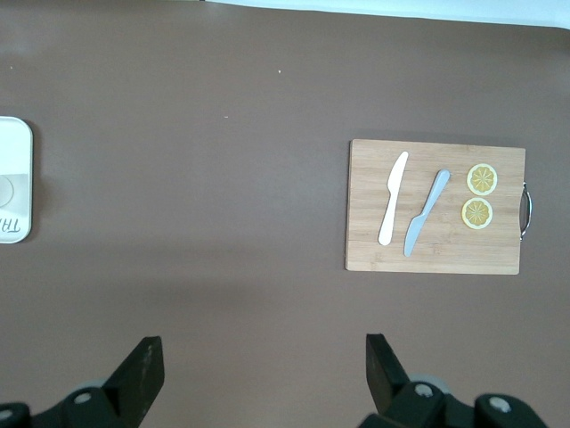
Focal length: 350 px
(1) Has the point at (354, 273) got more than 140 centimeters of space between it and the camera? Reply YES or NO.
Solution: NO
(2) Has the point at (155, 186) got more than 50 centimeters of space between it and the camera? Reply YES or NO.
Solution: YES
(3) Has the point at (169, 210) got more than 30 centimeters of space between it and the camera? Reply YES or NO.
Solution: YES
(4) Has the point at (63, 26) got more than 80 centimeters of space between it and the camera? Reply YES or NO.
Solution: NO
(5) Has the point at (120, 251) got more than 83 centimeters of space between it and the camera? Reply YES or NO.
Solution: NO
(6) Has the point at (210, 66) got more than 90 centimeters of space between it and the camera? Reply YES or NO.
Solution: NO
